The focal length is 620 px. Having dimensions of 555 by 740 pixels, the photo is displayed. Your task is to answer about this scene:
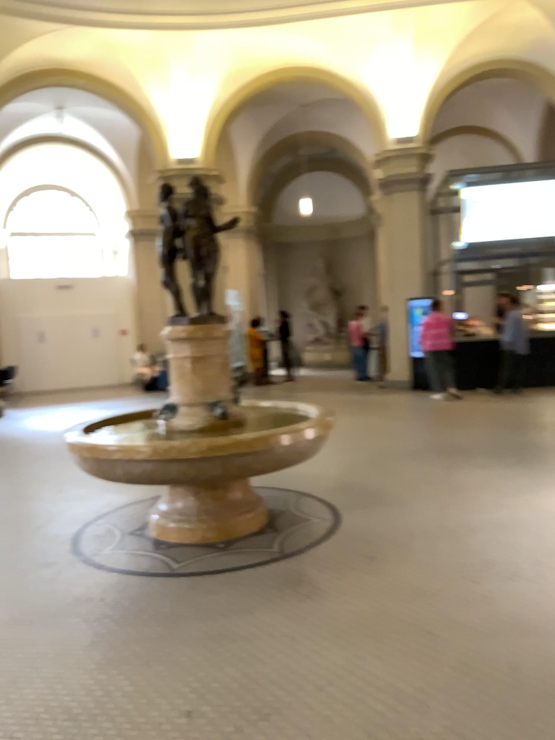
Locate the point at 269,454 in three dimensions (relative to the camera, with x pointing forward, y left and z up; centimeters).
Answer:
(384, 6, -53)

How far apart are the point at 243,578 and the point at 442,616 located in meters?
1.16

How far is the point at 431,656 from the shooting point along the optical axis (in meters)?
2.69

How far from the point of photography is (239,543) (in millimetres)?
4148

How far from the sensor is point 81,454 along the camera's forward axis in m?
3.96

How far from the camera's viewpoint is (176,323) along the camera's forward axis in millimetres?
4441

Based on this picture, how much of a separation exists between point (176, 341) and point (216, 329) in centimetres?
30

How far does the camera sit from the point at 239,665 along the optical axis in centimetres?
270

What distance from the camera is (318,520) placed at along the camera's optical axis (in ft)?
14.7

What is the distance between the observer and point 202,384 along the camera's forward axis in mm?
4453

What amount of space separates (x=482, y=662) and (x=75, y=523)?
3.26 m

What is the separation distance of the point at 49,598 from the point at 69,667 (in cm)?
82

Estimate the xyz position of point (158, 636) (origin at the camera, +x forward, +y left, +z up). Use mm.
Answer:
(2994, 574, -1287)

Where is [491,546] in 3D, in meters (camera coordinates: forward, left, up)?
(3.88, -1.32, -1.11)

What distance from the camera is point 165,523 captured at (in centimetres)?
430

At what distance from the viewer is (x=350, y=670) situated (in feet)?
8.57

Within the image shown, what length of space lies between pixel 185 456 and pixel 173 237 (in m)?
1.65

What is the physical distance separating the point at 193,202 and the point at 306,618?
2946 mm
